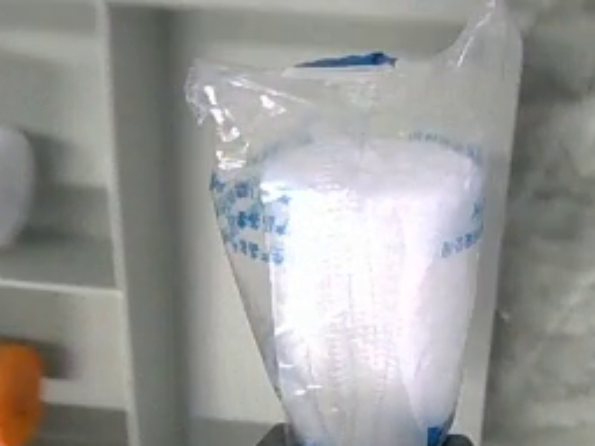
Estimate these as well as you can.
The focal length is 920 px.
Q1. Work out how far the spot at pixel column 575, row 68 is from the camera's viewpoint.
Options: 342 mm | 142 mm | 221 mm | 92 mm
A1. 221 mm

Q2. I want to know how far the spot at pixel column 312, row 265 is from the camera.
Options: 55 mm | 36 mm | 126 mm | 84 mm
A2. 126 mm

Q3. Distance from the spot at pixel column 182, row 66 to the spot at pixel column 575, row 68?
Options: 68 mm | 48 mm | 137 mm | 97 mm
A3. 97 mm

Q4. depth check: the spot at pixel column 424, row 249 vs the spot at pixel column 210, row 405, which is farther
Options: the spot at pixel column 424, row 249 | the spot at pixel column 210, row 405
A4. the spot at pixel column 210, row 405

Q5. How long would a straight line from the spot at pixel column 579, row 265 to the spot at pixel column 312, row 265 be?
Options: 130 mm | 275 mm | 581 mm
A5. 130 mm

